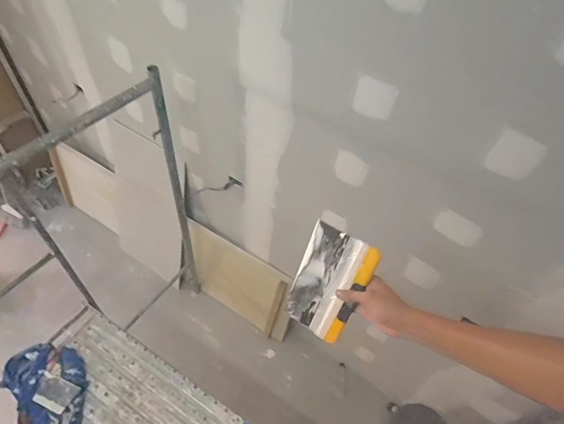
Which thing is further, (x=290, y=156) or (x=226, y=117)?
(x=226, y=117)

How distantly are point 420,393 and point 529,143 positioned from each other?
4.196 ft

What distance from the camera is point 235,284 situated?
207.3cm

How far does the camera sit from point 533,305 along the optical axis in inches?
42.54

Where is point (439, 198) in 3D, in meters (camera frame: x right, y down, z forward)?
(0.456, -0.040, 1.085)

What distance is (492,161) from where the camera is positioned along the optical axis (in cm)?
89.9

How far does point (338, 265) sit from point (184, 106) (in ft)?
3.902

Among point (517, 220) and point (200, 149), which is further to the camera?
point (200, 149)

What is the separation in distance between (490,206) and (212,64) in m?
1.034

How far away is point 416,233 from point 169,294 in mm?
1566

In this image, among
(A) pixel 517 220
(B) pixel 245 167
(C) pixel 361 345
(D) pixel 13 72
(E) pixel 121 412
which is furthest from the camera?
(D) pixel 13 72

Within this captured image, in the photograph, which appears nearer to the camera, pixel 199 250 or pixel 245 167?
pixel 245 167

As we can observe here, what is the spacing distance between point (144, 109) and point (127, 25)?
40.3 cm

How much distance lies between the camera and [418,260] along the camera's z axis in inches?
51.23

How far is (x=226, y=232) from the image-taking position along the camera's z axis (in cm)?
198.3

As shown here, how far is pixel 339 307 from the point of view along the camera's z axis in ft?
2.241

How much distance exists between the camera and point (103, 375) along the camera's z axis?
4.550 feet

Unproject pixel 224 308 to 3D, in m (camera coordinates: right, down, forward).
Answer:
(-0.347, 0.584, 2.275)

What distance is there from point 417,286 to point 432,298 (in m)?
0.063

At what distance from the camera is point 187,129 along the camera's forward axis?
5.481 feet

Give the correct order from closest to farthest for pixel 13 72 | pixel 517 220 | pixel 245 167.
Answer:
pixel 517 220, pixel 245 167, pixel 13 72

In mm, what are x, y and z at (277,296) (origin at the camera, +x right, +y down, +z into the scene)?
(-22, 439, 1957)

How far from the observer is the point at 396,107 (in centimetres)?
99.3
